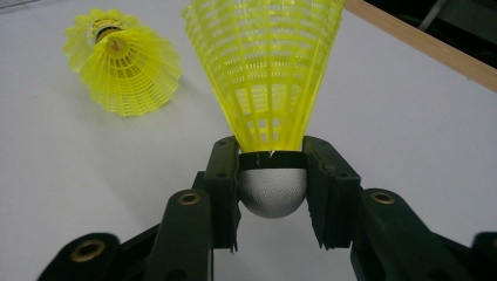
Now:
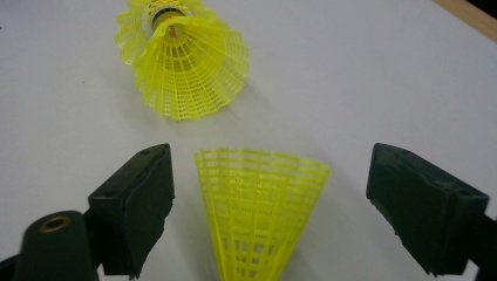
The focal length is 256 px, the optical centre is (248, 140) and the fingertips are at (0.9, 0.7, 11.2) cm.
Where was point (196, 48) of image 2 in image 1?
[136, 59]
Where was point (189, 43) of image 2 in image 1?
[130, 56]
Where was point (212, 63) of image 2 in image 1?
[151, 70]
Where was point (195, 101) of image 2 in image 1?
[138, 101]
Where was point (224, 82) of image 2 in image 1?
[162, 84]
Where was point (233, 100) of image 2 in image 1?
[172, 98]
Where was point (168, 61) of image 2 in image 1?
[112, 70]
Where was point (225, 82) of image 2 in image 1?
[163, 84]
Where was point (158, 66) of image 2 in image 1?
[104, 72]
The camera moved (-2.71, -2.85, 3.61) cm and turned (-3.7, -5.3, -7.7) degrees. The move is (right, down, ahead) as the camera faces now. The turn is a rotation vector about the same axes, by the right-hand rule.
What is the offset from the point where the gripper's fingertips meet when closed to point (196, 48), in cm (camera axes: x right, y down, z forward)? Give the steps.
Same point in image 1: (136, 59)
Lens distortion: small
Without the rotation = (136, 59) rotated by (3.7, 5.3, 7.7) degrees = (173, 31)
Shift in x = 173 - 196 = -23 px
Pixels from centre = 173 - 248 = -75 px
Depth = (focal length * move right - pixels from centre * move ahead) / shift = (256 * (-2.71) - (-75) * 3.61) / (-23) = (-693.76 - (-270.75)) / (-23) = -423.01 / (-23) = 18.4 cm
Right of the camera = (x - centre x) * depth / focal length = (196 - 248) * 18.4 / 256 = -3.7 cm
Down from the camera = (y - centre y) * depth / focal length = (48 - 140) * 18.4 / 256 = -6.6 cm
From the fingertips = (right, down, depth) - fingertips = (-3.7, -6.6, 18.4) - (0.9, 0.7, 11.2) = (-4.6, -7.3, 7.2) cm
Would closing now pinch that exact spot? no
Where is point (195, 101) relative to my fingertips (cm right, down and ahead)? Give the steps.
Same point in image 1: (138, 101)
Lens distortion: small
Without the rotation = (138, 101) rotated by (3.7, 5.3, 7.7) degrees = (171, 73)
Shift in y = 73 - 101 = -28 px
Pixels from centre = 73 - 140 = -67 px
Depth = (focal length * move down - pixels from centre * move ahead) / shift = (256 * (-2.85) - (-67) * 3.61) / (-28) = (-729.6 - (-241.87)) / (-28) = -487.73 / (-28) = 17.4 cm
Right of the camera = (x - centre x) * depth / focal length = (195 - 248) * 17.4 / 256 = -3.6 cm
Down from the camera = (y - centre y) * depth / focal length = (101 - 140) * 17.4 / 256 = -2.7 cm
From the fingertips = (right, down, depth) - fingertips = (-3.6, -2.7, 17.4) - (0.9, 0.7, 11.2) = (-4.5, -3.4, 6.2) cm
Would closing now pinch that exact spot? no
